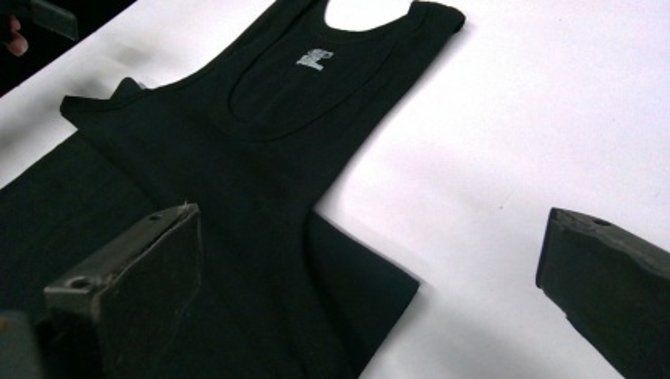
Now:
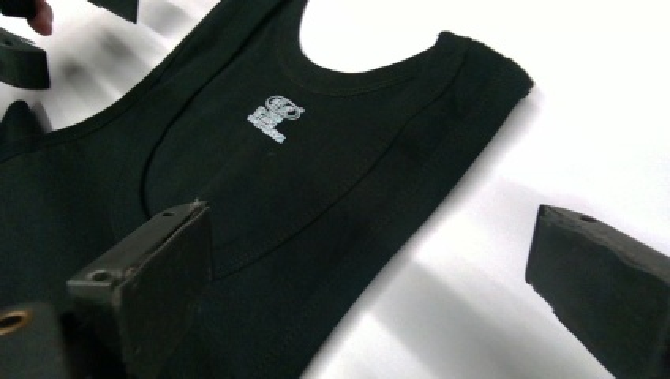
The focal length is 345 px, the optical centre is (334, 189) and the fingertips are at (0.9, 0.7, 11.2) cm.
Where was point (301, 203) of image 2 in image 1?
[335, 94]
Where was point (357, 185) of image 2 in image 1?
[364, 85]
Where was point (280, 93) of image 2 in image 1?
[317, 47]
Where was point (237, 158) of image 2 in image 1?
[293, 81]
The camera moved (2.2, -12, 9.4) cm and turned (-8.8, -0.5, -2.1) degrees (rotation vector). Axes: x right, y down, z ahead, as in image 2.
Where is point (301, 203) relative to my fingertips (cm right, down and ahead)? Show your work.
Match in image 1: (335, 94)
Lens distortion: small
With the camera's turn undone = (335, 94) rotated by (8.8, 0.5, 2.1) degrees = (343, 34)
Disparity in y = 34 - 203 = -169 px
Pixels from centre = 34 - 189 = -155 px
Depth = (focal length * move down - pixels from centre * move ahead) / disparity = (345 * (-12) - (-155) * 9.4) / (-169) = (-4140 - (-1457)) / (-169) = -2683 / (-169) = 15.9 cm
Right of the camera = (x - centre x) * depth / focal length = (301 - 334) * 15.9 / 345 = -1.5 cm
Down from the camera = (y - centre y) * depth / focal length = (203 - 189) * 15.9 / 345 = 0.6 cm
From the fingertips = (right, down, depth) - fingertips = (-1.5, 0.6, 15.9) - (0.9, 0.7, 11.2) = (-2.4, -0.1, 4.7) cm
Between the fingers? no
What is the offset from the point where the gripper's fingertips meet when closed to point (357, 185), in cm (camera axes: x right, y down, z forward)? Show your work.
Match in image 1: (364, 85)
Lens distortion: small
With the camera's turn undone = (364, 85) rotated by (8.8, 0.5, 2.1) degrees = (374, 25)
Disparity in y = 25 - 185 = -160 px
Pixels from centre = 25 - 189 = -164 px
Depth = (focal length * move down - pixels from centre * move ahead) / disparity = (345 * (-12) - (-164) * 9.4) / (-160) = (-4140 - (-1541.6)) / (-160) = -2598.4 / (-160) = 16.2 cm
Right of the camera = (x - centre x) * depth / focal length = (357 - 334) * 16.2 / 345 = 1.1 cm
Down from the camera = (y - centre y) * depth / focal length = (185 - 189) * 16.2 / 345 = -0.2 cm
From the fingertips = (right, down, depth) - fingertips = (1.1, -0.2, 16.2) - (0.9, 0.7, 11.2) = (0.2, -0.9, 5.0) cm
Between the fingers? no
